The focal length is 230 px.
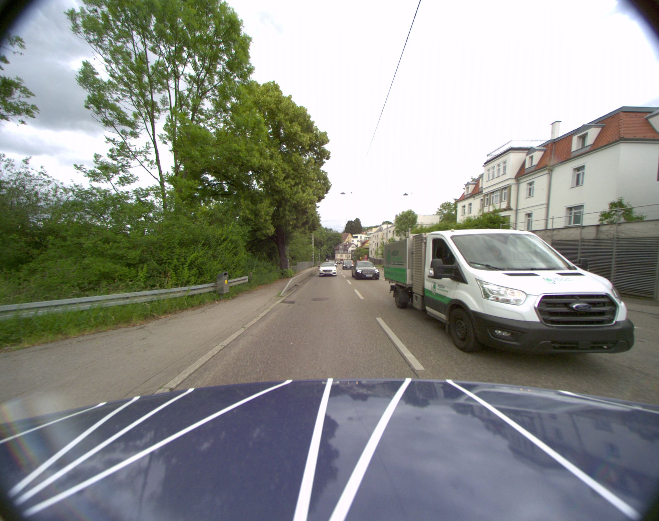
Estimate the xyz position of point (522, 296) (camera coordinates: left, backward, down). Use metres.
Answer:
(-3.48, -4.21, 0.61)

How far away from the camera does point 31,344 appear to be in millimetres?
4693

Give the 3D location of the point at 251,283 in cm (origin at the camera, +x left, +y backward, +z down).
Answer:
(449, -1311, 116)

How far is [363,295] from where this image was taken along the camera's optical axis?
10.9 metres

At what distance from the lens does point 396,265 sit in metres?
7.27

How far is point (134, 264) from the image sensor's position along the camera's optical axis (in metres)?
6.92

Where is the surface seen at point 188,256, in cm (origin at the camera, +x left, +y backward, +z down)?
(507, -821, -24)

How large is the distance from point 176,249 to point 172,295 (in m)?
1.60

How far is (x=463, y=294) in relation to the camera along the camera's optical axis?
14.2 feet

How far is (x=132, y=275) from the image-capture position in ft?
22.9

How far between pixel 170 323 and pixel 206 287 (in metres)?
2.42

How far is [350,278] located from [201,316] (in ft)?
48.0

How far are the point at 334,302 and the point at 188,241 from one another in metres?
5.69

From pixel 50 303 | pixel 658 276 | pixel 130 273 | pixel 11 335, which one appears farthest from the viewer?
pixel 658 276

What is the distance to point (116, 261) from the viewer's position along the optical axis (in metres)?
7.09

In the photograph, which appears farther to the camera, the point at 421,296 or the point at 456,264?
the point at 456,264

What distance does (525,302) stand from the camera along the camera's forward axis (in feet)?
13.6

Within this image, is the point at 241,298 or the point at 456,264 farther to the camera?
the point at 241,298

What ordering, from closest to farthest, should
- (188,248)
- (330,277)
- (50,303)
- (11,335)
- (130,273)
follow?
1. (11,335)
2. (50,303)
3. (130,273)
4. (188,248)
5. (330,277)

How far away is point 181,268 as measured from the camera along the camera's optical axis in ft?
26.2

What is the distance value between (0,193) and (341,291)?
12.2 meters

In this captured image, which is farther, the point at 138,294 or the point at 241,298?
the point at 241,298

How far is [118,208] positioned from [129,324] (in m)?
4.72
